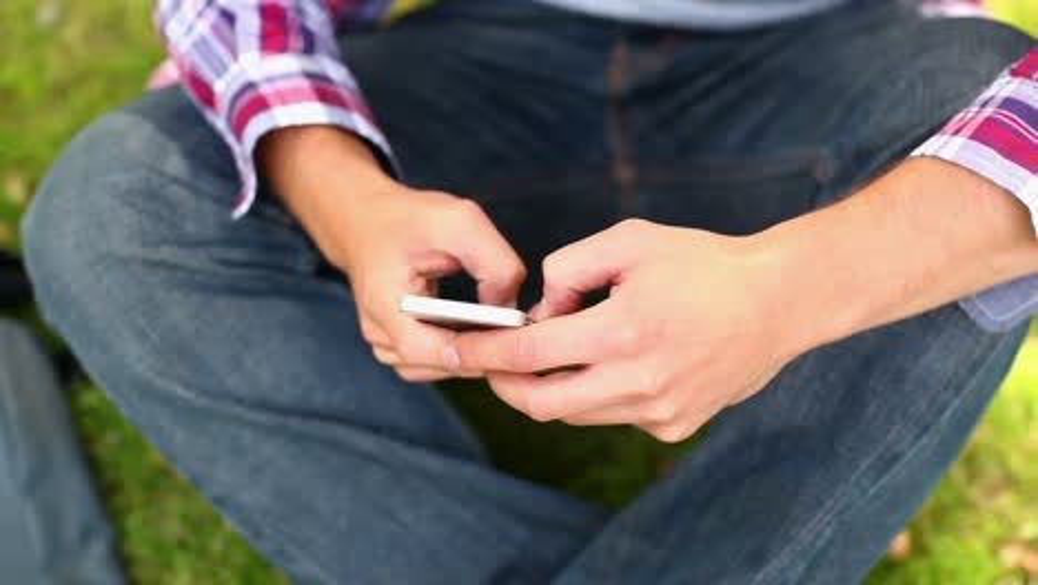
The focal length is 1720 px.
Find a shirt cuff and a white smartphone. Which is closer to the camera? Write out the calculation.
Shirt cuff: at (287, 107), depth ≈ 105.4 cm
White smartphone: at (462, 313), depth ≈ 87.0 cm
Compare the depths: 87.0 < 105.4
Closer to the camera: white smartphone
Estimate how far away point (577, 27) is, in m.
1.212
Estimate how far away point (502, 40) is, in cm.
122.3
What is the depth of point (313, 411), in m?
1.069
